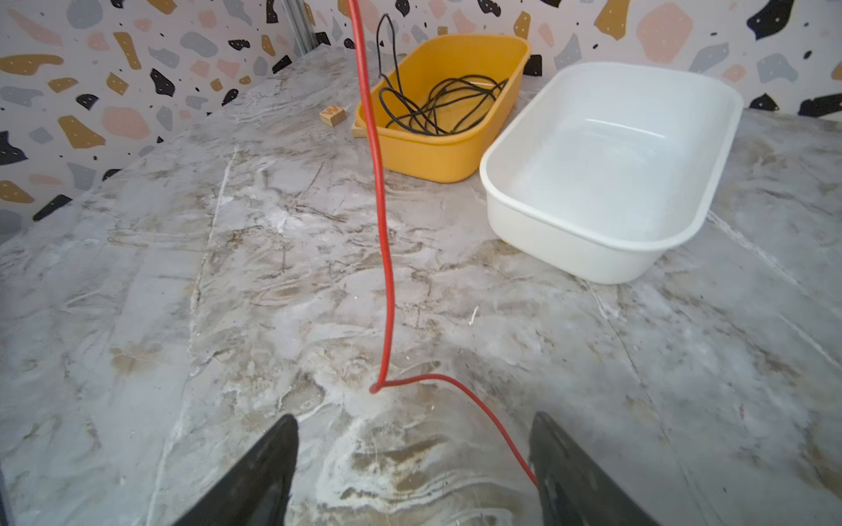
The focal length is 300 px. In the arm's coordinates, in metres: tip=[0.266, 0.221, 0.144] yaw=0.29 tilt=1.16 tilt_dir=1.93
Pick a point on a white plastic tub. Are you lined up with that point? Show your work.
White plastic tub: at (569, 246)
Where the gripper would land if lowered vertically: (441, 475)
Offset right in the image ≈ 0.109 m
Offset up in the image ≈ 0.129 m
Image right, in the arm's axes = (cos(yaw), sin(yaw)) = (cos(0.29), sin(0.29)) = (0.958, 0.286)
Image up, in the arm's axes = (-sin(yaw), cos(yaw)) = (-0.286, 0.958)
Move = offset right × image right + offset up × image up = 0.109 × (0.958, 0.286) + 0.129 × (-0.286, 0.958) = (0.068, 0.155) m
New position = tip + move = (0.266, 0.221) + (0.068, 0.155) = (0.334, 0.376) m
Length of the move = √(0.068² + 0.155²) = 0.169 m
Lined up (within 0.02 m)? 0.169 ≥ 0.02, so no
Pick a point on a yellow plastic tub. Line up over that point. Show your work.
Yellow plastic tub: at (424, 154)
Where the gripper would land if lowered vertically: (441, 475)
Offset right in the image ≈ 0.003 m
Offset up in the image ≈ 0.264 m
Image right, in the arm's axes = (cos(yaw), sin(yaw)) = (cos(0.29), sin(0.29)) = (0.958, 0.286)
Image up, in the arm's axes = (-sin(yaw), cos(yaw)) = (-0.286, 0.958)
Move = offset right × image right + offset up × image up = 0.003 × (0.958, 0.286) + 0.264 × (-0.286, 0.958) = (-0.073, 0.254) m
New position = tip + move = (0.266, 0.221) + (-0.073, 0.254) = (0.193, 0.475) m
Length of the move = √((-0.073)² + 0.254²) = 0.264 m
Lined up before moving (within 0.02 m)? 0.264 ≥ 0.02, so no
